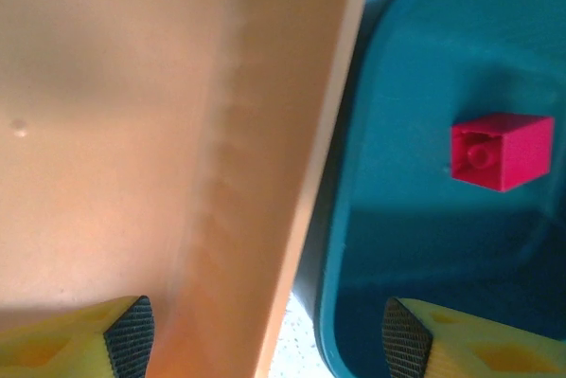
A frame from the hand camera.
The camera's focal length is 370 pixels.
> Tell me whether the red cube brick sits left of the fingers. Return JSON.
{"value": false}
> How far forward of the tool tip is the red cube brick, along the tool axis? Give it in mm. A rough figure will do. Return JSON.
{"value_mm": 106}
